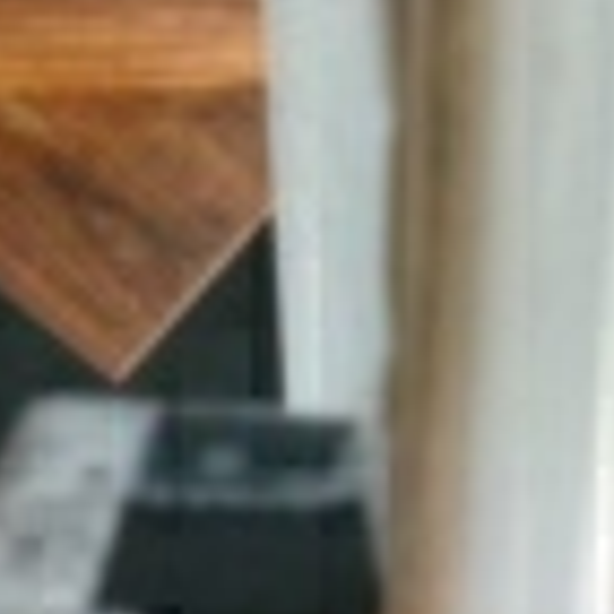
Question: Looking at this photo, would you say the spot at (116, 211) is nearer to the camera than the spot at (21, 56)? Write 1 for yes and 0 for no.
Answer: 0

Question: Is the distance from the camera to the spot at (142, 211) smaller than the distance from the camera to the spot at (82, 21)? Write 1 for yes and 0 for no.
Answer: 0

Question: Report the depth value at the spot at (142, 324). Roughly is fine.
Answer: 41 cm

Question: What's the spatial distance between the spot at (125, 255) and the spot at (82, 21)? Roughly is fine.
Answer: 11 cm

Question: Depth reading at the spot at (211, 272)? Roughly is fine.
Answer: 41 cm

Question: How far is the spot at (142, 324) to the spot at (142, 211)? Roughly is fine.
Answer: 3 cm

